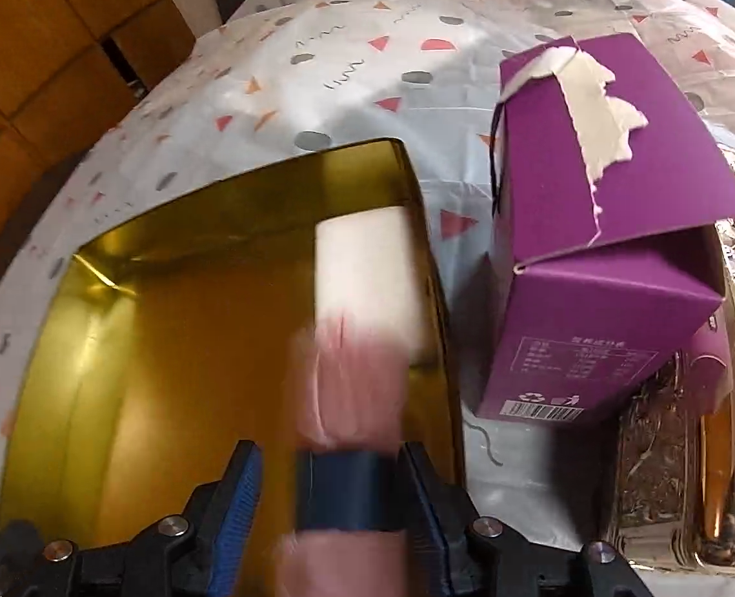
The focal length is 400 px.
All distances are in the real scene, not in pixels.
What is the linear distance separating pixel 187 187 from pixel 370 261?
0.234m

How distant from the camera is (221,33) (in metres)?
0.710

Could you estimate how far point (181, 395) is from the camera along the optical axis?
0.219 meters

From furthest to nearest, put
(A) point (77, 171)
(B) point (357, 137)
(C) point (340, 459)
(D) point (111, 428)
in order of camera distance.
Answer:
(A) point (77, 171) > (B) point (357, 137) > (D) point (111, 428) > (C) point (340, 459)

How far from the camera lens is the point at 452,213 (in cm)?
24.7

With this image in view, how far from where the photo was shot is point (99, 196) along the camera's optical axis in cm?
41.8

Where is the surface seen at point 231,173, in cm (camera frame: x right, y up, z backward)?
(-11.8, 11.4, -32.6)

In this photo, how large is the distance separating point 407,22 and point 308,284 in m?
0.389

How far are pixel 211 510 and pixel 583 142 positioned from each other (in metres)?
0.124

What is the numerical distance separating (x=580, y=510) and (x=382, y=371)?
0.114 metres

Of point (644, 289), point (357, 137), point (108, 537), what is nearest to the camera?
point (644, 289)

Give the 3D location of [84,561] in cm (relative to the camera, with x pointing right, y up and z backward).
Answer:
(-5.9, -5.4, -5.3)

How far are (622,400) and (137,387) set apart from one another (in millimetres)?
278

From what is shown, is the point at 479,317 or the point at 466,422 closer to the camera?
the point at 466,422

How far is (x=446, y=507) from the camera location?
8.6 centimetres

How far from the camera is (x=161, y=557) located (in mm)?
57

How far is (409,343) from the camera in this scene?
0.181m

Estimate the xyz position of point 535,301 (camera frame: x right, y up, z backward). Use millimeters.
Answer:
(39, 0, -86)

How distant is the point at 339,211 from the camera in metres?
0.259

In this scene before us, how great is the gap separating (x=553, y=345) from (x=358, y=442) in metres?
0.087

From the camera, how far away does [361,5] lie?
443mm

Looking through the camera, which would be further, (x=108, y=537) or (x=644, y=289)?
(x=108, y=537)

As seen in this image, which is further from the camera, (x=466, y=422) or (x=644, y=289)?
(x=466, y=422)
